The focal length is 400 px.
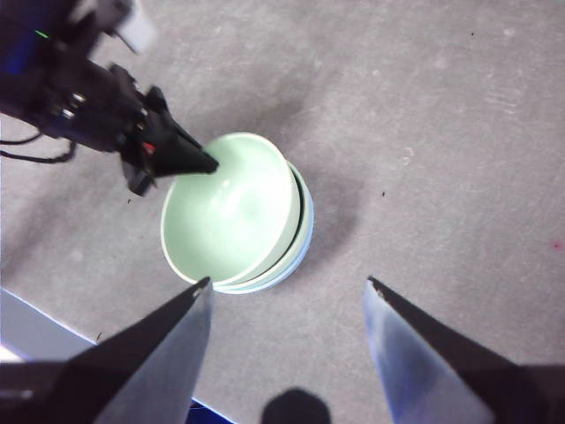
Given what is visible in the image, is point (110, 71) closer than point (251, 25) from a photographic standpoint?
Yes

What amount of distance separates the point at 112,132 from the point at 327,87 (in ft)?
0.897

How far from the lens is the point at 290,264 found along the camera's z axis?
35.3cm

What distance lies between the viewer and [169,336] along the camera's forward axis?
0.091 metres

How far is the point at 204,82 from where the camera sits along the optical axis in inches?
21.41

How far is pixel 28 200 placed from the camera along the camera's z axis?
0.521m

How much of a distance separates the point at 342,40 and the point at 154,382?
51.8 centimetres

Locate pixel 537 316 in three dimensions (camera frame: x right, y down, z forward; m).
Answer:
(0.208, 0.089, 0.335)

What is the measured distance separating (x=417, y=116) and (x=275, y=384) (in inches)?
12.46

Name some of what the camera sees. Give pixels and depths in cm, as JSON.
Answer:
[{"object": "stacked bowls", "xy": [235, 213], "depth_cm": 40.1}]

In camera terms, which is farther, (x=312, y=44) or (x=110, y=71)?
(x=312, y=44)

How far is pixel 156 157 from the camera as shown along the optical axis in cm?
33.3

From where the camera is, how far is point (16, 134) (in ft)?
1.913

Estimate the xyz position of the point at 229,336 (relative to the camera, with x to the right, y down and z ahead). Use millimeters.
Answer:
(-58, 122, 386)

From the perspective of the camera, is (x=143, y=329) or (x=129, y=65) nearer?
(x=143, y=329)

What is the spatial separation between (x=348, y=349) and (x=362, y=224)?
4.80 inches

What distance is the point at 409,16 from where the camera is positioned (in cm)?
51.4

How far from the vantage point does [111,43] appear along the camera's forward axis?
62.8cm
